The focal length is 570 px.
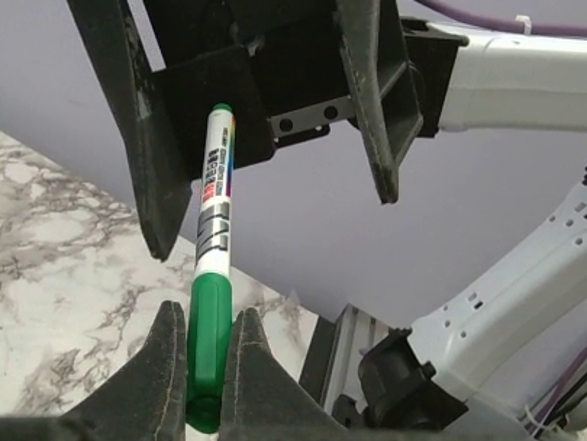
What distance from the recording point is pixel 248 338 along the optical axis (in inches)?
4.63

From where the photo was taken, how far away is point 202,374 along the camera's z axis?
0.317 ft

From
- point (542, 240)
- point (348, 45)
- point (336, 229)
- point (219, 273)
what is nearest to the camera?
point (219, 273)

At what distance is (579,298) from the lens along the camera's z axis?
1.480 ft

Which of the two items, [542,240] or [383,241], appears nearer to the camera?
[542,240]

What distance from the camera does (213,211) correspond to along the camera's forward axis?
0.565ft

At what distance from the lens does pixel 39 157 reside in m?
0.77

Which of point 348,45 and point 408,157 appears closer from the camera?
point 348,45

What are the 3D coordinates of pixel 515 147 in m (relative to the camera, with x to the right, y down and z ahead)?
(0.267, -0.088, 0.717)

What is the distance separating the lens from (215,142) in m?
0.20

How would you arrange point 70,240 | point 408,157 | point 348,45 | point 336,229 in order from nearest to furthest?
point 348,45 → point 70,240 → point 408,157 → point 336,229

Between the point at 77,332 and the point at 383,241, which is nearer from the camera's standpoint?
the point at 77,332

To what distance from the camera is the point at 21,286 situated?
0.53m

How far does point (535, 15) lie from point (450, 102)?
40.7 cm

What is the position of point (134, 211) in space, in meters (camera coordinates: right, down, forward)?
(-0.221, -0.013, 0.773)

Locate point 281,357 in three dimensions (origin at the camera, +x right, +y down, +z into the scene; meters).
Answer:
(-0.014, 0.159, 0.652)

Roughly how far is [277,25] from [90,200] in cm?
57.4

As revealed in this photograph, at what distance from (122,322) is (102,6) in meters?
0.42

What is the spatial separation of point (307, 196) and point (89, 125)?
33.3 centimetres

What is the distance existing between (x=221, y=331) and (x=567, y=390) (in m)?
0.78

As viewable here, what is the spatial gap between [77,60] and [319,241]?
16.61 inches

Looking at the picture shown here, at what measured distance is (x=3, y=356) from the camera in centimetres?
45.3

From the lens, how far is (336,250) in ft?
2.63
